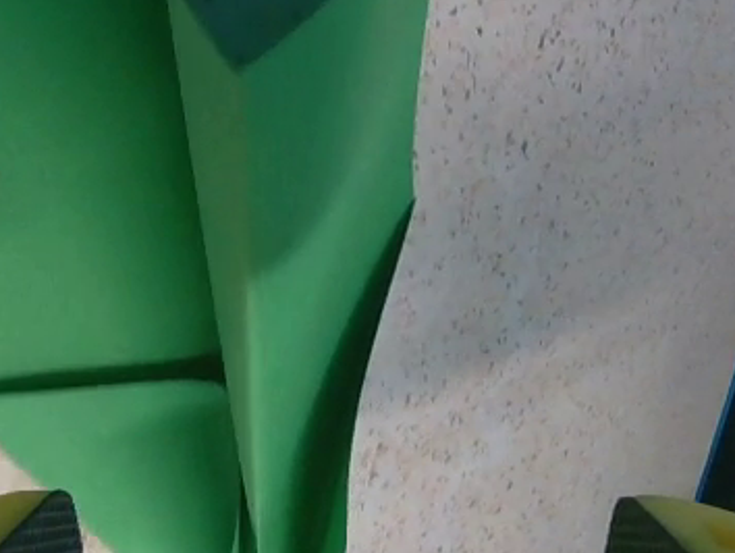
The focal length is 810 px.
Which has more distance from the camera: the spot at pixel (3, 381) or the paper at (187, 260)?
paper at (187, 260)

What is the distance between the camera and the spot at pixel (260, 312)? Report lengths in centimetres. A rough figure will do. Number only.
15

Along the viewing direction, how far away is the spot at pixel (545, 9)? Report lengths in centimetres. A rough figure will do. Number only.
23

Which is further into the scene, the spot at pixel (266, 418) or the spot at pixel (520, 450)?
spot at pixel (520, 450)

